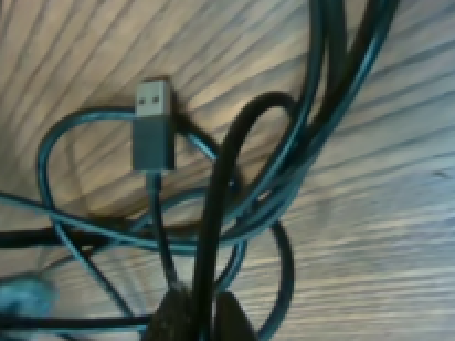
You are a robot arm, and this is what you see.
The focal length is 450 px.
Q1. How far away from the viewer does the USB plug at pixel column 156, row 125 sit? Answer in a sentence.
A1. It's roughly 151 mm from the lens.

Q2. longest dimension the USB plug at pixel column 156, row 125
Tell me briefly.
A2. Somewhere around 31 mm.

